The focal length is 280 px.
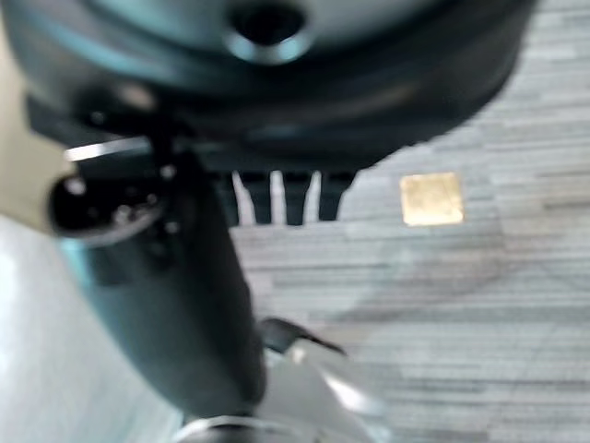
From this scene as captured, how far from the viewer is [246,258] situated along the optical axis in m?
0.635

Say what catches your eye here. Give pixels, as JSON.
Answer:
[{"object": "small brass-coloured square plate", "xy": [431, 198]}]

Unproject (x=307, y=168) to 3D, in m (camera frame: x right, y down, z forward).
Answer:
(0.003, -0.016, 0.071)

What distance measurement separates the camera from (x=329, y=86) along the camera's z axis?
0.047 m

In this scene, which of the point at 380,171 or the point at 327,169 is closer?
the point at 327,169

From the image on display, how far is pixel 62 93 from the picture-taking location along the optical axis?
5.0 centimetres

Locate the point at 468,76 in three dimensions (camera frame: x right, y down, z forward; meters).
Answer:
(0.031, -0.028, 0.050)

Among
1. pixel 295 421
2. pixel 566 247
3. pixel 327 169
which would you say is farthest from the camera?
pixel 566 247

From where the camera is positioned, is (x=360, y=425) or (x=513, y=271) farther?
(x=513, y=271)

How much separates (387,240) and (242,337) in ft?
1.762

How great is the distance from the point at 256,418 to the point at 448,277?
1.648 feet

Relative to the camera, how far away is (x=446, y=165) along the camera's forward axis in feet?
1.878

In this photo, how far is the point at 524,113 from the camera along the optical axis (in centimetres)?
55.2

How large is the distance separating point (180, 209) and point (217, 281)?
19 millimetres

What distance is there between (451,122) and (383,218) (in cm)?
54.6

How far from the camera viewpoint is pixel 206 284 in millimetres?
60

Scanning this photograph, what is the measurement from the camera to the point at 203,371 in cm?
6.8

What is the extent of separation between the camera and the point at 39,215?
1.350 ft
